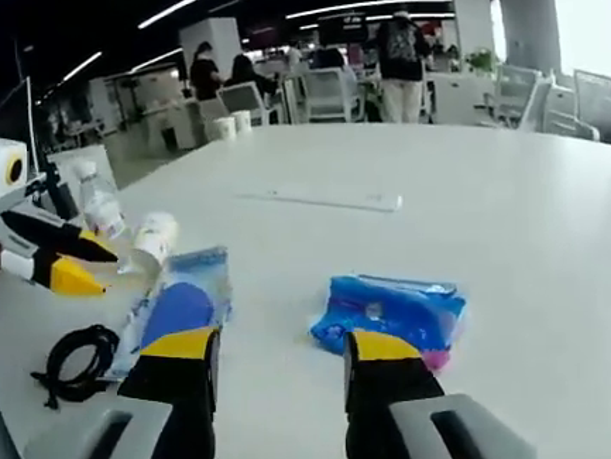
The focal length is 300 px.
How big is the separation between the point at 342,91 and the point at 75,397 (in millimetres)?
2984

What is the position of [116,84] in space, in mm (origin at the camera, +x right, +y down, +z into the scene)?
(-3575, -2724, 4317)

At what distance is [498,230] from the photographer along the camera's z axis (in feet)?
1.21

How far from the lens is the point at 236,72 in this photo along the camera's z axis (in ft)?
8.86

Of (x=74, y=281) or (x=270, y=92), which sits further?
(x=270, y=92)

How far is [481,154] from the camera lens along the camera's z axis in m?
0.62

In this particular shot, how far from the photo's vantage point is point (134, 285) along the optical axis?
36.8cm

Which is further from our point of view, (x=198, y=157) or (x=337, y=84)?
(x=337, y=84)

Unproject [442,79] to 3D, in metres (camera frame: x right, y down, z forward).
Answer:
(1.402, -1.438, 2.464)

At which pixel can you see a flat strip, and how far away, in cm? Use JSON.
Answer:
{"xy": [328, 198], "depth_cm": 52.6}

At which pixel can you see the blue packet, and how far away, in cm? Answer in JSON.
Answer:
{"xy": [391, 312], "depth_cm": 26.8}

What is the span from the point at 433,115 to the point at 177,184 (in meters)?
2.75

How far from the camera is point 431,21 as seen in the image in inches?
163.59

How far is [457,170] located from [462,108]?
258.7 cm

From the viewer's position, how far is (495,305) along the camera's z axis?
0.26 meters

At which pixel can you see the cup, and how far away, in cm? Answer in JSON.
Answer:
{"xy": [151, 239], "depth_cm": 37.5}

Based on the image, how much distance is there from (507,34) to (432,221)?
5840 mm

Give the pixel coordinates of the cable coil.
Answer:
(78, 363)

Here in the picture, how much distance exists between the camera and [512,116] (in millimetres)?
2200

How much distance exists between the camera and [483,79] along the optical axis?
2319 millimetres

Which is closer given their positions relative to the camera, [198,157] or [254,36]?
[198,157]

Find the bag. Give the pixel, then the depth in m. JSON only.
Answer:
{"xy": [177, 307], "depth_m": 0.314}
